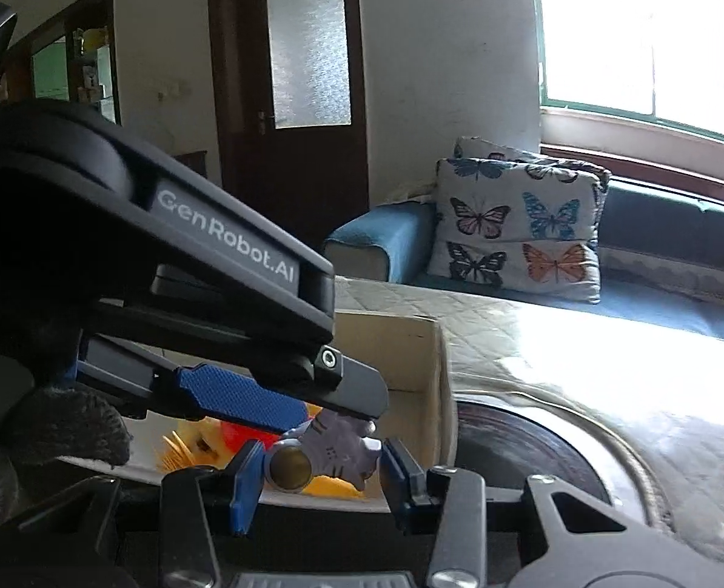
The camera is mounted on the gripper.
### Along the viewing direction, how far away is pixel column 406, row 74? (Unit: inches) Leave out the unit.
72.4

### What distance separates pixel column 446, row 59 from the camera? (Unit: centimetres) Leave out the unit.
176.0

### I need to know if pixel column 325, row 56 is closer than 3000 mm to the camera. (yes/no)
Yes

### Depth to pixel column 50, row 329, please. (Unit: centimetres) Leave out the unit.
8.8

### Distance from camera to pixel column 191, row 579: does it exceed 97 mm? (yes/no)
No

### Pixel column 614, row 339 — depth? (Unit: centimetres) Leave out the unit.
46.2

